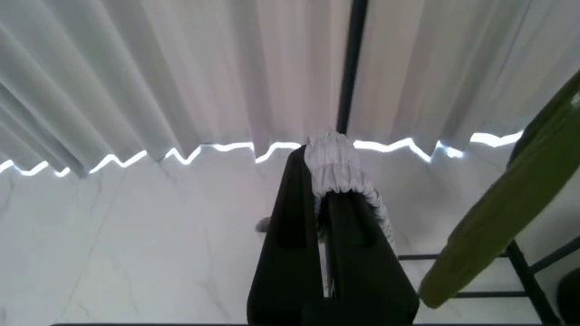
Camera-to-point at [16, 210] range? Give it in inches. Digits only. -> 51.4
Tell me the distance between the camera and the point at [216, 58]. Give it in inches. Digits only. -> 43.1
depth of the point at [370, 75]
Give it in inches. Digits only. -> 45.3
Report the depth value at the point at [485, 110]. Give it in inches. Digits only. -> 48.9
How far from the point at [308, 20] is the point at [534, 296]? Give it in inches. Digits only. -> 46.5
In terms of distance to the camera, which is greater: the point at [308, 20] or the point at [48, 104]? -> point at [48, 104]
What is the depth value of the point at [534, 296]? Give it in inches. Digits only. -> 37.7
